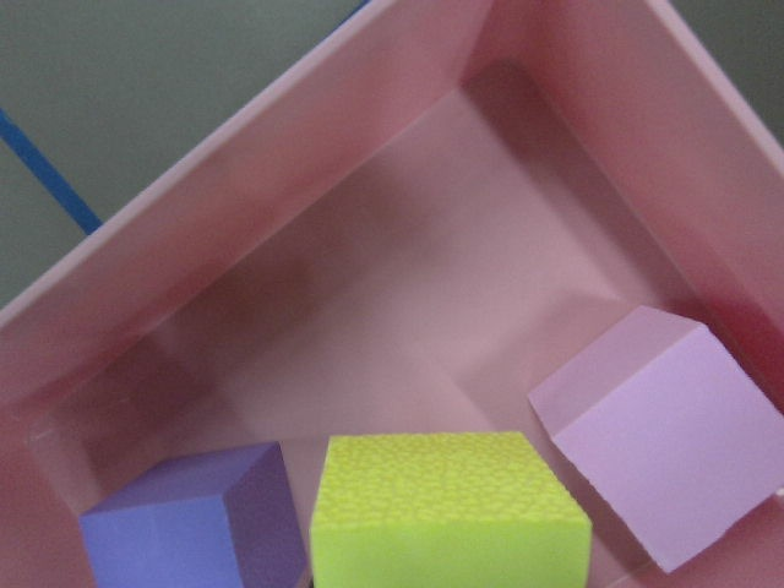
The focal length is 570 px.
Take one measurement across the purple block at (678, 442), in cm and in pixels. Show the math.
True size: about 8.2 cm
Endpoints: (594, 342), (741, 516)
Apparent size = sqrt((741 - 594)^2 + (516 - 342)^2) = 228 px
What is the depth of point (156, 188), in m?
0.162
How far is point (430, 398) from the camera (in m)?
0.258
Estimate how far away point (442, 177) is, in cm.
25.0
